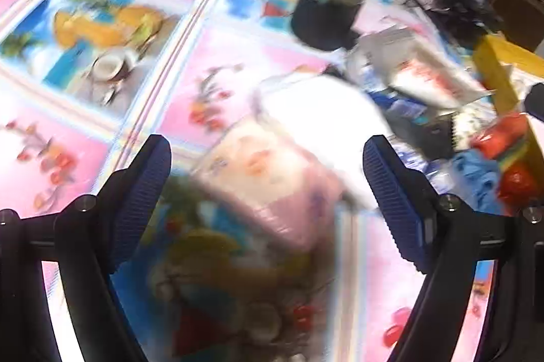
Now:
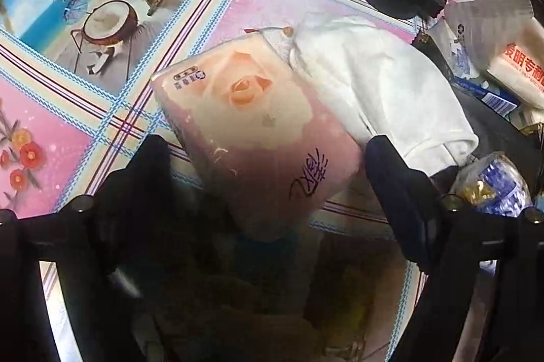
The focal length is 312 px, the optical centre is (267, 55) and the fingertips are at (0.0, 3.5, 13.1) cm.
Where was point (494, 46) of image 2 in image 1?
[392, 66]
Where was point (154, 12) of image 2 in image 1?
[142, 59]
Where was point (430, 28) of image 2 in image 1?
[350, 55]
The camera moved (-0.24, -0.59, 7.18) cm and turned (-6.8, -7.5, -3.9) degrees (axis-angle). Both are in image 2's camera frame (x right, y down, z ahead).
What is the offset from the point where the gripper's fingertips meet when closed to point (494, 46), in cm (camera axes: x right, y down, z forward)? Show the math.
In image 1: (392, 66)
Lens distortion: too large to triangulate
Estimated depth: about 14.5 cm
Right of the camera: about 13.0 cm
Down from the camera: about -0.5 cm
From the fingertips = (right, down, depth) - fingertips = (13.0, -0.5, 14.5) - (0.0, 3.5, 13.1) = (13.0, -4.0, 1.4) cm
Between the fingers? no
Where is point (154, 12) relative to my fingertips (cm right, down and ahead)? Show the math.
In image 1: (142, 59)
Lens distortion: too large to triangulate
Estimated depth: about 16.7 cm
Right of the camera: about -6.4 cm
Down from the camera: about -2.4 cm
From the fingertips = (right, down, depth) - fingertips = (-6.4, -2.4, 16.7) - (0.0, 3.5, 13.1) = (-6.4, -5.9, 3.6) cm
Between the fingers? no
